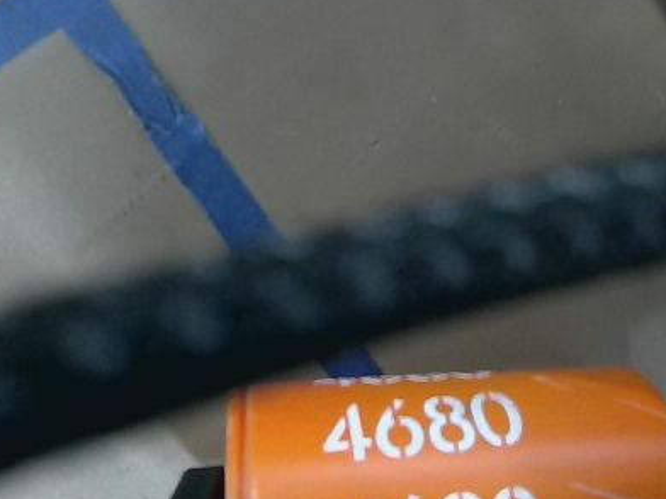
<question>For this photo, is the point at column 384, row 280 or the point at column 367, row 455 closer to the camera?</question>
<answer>the point at column 367, row 455</answer>
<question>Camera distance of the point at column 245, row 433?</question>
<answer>0.129 m</answer>
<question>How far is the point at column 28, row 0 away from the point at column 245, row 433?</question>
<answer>0.091 m</answer>
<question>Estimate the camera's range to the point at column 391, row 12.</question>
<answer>0.156 m</answer>
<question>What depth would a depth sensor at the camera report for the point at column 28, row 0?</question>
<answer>0.151 m</answer>
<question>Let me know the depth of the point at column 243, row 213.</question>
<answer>0.163 m</answer>
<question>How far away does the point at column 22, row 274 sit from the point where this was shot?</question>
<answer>0.161 m</answer>
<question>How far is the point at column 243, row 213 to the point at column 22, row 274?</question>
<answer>0.044 m</answer>
